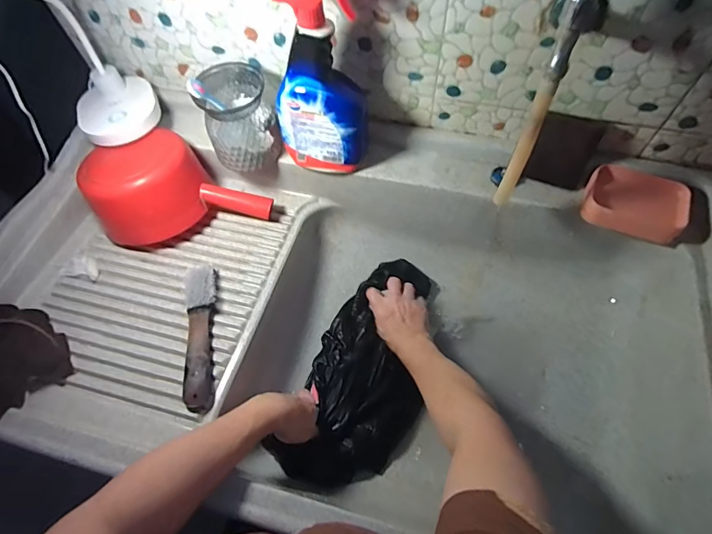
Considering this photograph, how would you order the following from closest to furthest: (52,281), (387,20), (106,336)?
(387,20) < (106,336) < (52,281)

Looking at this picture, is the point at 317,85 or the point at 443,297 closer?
the point at 317,85

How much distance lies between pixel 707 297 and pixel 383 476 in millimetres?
484

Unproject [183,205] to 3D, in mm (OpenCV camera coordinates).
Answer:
(-264, -94, 640)

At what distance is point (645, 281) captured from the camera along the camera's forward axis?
0.629m

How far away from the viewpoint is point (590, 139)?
1.862ft

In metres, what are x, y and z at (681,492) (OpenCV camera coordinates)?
(0.364, 0.252, 0.467)

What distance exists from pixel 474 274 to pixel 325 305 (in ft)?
0.879

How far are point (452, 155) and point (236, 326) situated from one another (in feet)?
1.360

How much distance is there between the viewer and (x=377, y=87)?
0.608m

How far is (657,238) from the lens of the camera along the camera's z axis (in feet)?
1.831

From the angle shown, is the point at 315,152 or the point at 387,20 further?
the point at 315,152

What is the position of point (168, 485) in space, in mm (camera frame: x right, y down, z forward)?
(-169, 196, 375)

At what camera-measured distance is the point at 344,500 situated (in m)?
0.568

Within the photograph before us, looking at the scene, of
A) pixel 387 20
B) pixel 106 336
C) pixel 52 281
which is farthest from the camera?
pixel 52 281

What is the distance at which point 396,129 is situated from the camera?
0.658m

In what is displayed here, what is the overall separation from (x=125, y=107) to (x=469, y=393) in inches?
25.79

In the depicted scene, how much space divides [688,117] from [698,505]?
0.453 meters

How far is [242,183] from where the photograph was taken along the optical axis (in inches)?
28.96

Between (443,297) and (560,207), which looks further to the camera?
(443,297)

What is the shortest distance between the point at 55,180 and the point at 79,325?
24.6cm

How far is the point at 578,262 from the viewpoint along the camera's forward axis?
686 mm

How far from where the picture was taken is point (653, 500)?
1.650ft
